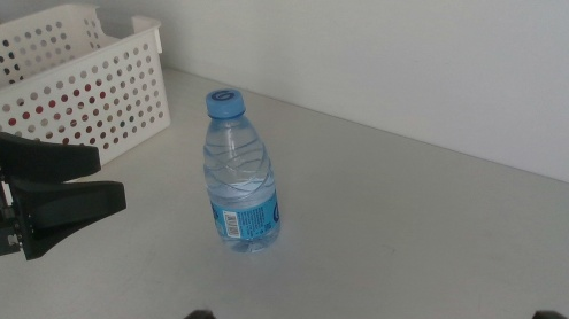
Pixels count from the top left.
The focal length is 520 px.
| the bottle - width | 6.4 cm. |
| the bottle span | 16.6 cm. |
